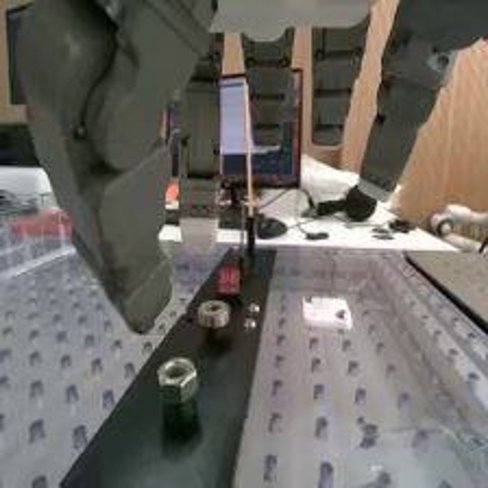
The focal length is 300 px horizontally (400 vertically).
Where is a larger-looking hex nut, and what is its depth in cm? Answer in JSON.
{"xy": [179, 377], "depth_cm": 14.8}
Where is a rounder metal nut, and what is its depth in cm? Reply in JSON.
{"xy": [214, 314], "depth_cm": 21.0}
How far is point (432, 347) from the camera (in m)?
0.218
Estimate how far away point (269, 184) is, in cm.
107.9
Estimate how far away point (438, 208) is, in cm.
244.7
